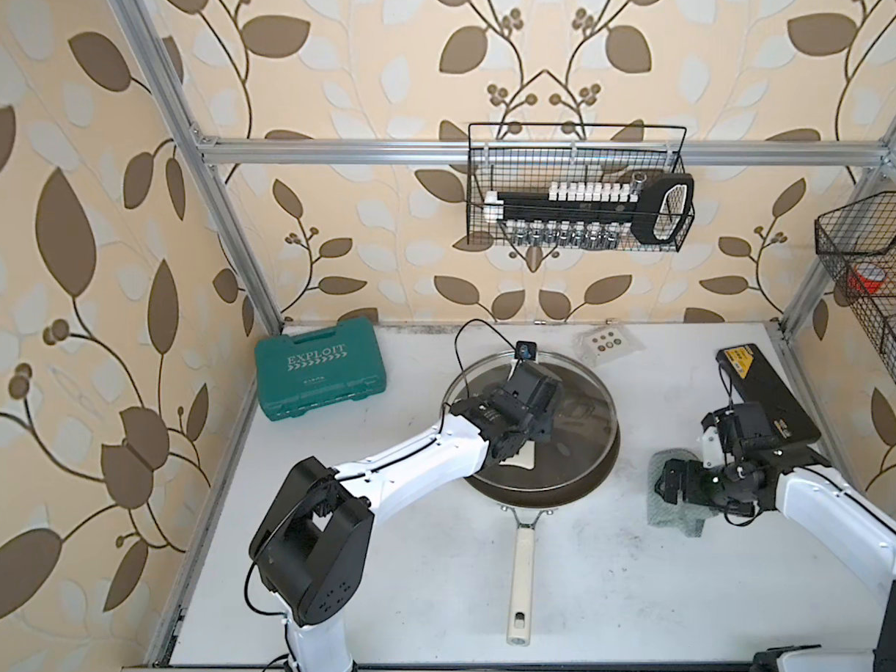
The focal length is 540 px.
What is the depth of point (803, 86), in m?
0.86
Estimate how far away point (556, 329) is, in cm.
122.6
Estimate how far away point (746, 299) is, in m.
1.21
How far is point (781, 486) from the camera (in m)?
0.60
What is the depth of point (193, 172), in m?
0.94
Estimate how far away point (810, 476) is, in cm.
59.3
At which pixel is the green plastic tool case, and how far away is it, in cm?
(305, 369), 108.5 cm
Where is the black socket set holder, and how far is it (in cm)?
(657, 207), 85.1 cm
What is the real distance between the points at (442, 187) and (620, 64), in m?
0.35
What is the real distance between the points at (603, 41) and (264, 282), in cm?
81.2
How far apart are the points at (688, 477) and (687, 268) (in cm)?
52.5
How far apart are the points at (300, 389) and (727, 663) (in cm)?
86.9
